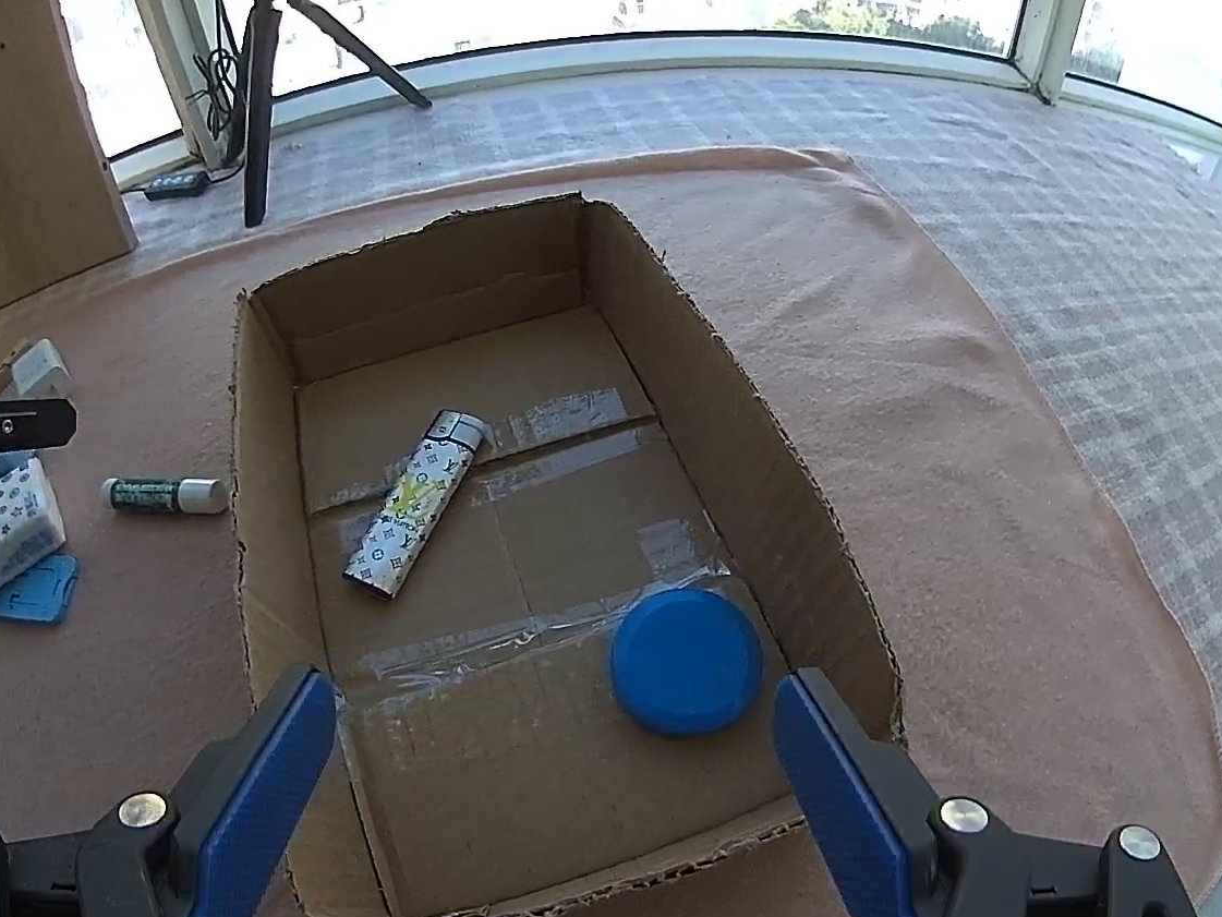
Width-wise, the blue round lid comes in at 0.05m.
